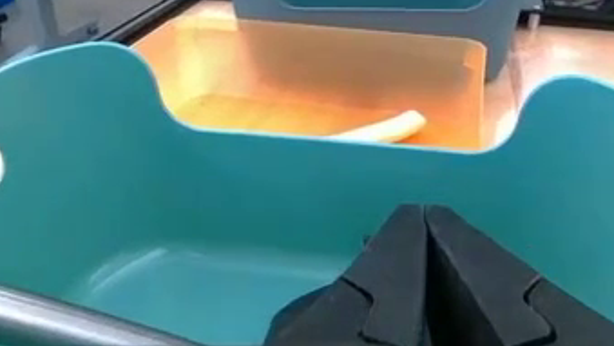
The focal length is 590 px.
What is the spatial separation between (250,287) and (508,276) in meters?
0.252

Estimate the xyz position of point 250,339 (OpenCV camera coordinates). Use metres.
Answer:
(-0.025, 0.078, 0.285)

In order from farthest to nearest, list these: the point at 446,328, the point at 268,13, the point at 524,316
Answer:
1. the point at 268,13
2. the point at 446,328
3. the point at 524,316

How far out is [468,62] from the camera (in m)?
0.441

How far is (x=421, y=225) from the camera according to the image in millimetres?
92

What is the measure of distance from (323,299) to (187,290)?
0.834 feet

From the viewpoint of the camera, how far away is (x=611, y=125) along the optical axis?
23.7 cm

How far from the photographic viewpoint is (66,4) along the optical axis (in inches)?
133.43

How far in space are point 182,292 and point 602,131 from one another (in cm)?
21.8

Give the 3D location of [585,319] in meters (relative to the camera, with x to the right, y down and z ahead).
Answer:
(0.030, 0.016, 0.061)

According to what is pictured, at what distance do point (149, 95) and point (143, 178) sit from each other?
0.149 feet

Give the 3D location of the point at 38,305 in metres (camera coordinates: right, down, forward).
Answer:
(-0.081, 0.040, 0.192)

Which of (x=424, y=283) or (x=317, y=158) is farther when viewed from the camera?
(x=317, y=158)

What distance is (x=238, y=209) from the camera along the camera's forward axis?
0.322m

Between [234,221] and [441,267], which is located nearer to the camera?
[441,267]

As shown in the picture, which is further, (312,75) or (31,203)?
(312,75)

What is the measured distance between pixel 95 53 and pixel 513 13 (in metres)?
0.360

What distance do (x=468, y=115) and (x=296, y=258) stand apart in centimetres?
20.2

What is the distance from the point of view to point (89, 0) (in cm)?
341.3

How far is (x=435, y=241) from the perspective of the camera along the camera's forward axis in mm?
87

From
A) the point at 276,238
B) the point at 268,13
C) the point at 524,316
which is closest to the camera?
the point at 524,316

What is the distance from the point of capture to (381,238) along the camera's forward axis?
8.9 centimetres

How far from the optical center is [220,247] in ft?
1.093
